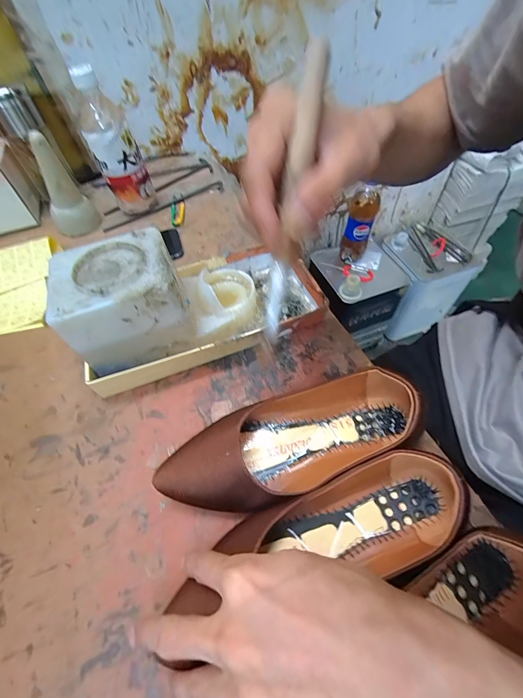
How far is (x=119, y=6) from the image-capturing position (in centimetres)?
47.9

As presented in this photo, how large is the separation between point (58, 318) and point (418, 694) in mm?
323

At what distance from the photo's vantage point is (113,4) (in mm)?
471

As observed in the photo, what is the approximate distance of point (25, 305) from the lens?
1.401ft

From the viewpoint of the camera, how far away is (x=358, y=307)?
2.966ft

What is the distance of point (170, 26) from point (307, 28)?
0.259 metres

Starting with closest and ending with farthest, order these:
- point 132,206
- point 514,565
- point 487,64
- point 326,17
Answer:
point 514,565 < point 487,64 < point 132,206 < point 326,17

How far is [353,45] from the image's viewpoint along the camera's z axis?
2.105 feet

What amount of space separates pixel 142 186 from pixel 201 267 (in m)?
0.214

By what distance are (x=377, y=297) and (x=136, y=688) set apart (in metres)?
0.902

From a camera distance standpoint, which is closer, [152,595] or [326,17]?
[152,595]

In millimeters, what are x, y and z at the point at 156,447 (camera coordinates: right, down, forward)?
(-106, 99, 312)

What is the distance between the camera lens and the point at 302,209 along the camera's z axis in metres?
0.183

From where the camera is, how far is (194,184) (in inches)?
22.92

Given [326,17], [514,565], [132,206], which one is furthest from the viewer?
[326,17]

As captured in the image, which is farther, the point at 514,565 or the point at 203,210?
the point at 203,210

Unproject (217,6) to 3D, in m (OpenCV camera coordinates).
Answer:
(-0.075, -0.586, 0.528)

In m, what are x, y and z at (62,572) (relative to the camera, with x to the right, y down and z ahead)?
(-0.167, 0.187, 0.257)

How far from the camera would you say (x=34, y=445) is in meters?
0.322

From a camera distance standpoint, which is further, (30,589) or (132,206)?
(132,206)

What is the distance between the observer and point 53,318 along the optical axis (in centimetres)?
26.3

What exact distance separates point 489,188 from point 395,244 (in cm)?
34.4

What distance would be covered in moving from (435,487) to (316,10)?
81.7 cm
